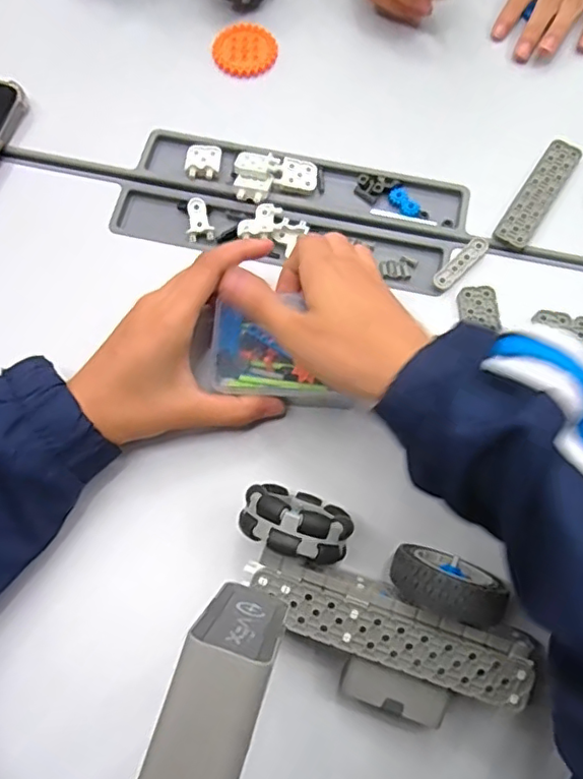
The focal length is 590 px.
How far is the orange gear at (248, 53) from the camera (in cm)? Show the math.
Opposite edges: (211, 50), (278, 50)
True size: about 5.4 cm
Size in the image = 278 - 211 = 67 px
Distance from the camera = focal length * true size / size in the image = 590 * 5.4 / 67 = 47.6 cm
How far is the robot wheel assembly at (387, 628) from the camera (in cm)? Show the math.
Opposite edges: (238, 527), (539, 659)
True size: about 17.7 cm
Size in the image = sqrt((539 - 238)^2 + (659 - 527)^2) = 329 px
Distance from the camera = focal length * true size / size in the image = 590 * 17.7 / 329 = 31.7 cm
